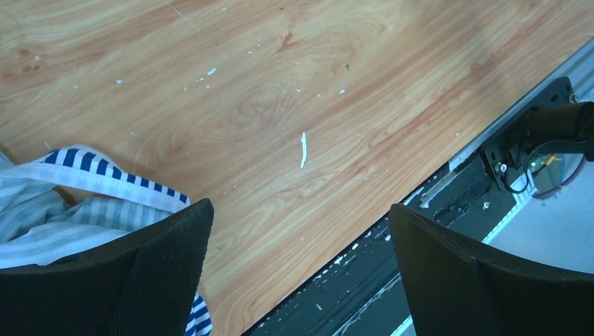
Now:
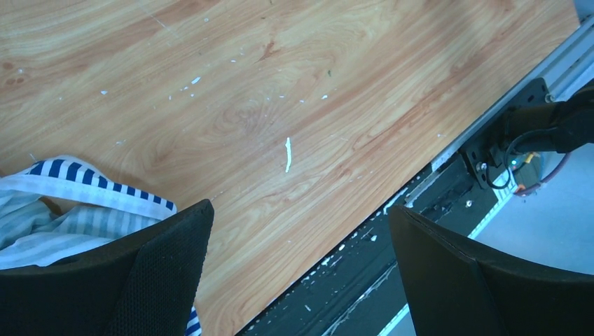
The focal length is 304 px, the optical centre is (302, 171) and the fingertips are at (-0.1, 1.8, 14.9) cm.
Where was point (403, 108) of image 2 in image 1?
[422, 105]
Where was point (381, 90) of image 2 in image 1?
[400, 85]
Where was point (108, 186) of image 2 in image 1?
[122, 177]
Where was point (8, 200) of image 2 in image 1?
[23, 188]
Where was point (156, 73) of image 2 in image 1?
[172, 63]
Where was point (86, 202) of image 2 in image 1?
[99, 193]
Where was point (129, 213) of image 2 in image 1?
[143, 205]
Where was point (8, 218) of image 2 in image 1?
[22, 206]
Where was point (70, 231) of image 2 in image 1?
[83, 221]
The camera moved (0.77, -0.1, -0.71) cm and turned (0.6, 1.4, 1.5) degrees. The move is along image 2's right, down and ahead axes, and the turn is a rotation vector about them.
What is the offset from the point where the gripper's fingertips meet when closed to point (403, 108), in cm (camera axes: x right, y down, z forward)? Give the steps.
Same point in image 1: (422, 105)
Lens distortion: small
With the camera's turn undone = (422, 105) rotated by (-0.6, -1.4, -1.5) degrees = (412, 106)
Disparity in x = 412 - 403 = 9 px, too small to triangulate
Depth ~ 35.4 cm
Right of the camera ~ 11.9 cm
Down from the camera ~ -7.4 cm
From the fingertips = (right, down, depth) - fingertips = (11.9, -7.4, 35.4) - (-0.1, 1.8, 14.9) = (12.0, -9.2, 20.5) cm
Between the fingers? no
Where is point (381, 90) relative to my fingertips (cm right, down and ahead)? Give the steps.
Same point in image 1: (400, 85)
Lens distortion: small
With the camera's turn undone = (400, 85) rotated by (-0.6, -1.4, -1.5) degrees = (389, 87)
Disparity in x = 389 - 381 = 8 px, too small to triangulate
Depth ~ 34.0 cm
Right of the camera = (x - centre x) * depth / focal length = (381 - 302) * 34.0 / 304 = 8.8 cm
Down from the camera = (y - centre y) * depth / focal length = (90 - 171) * 34.0 / 304 = -9.1 cm
From the fingertips = (right, down, depth) - fingertips = (8.8, -9.1, 34.0) - (-0.1, 1.8, 14.9) = (8.9, -10.9, 19.1) cm
Between the fingers? no
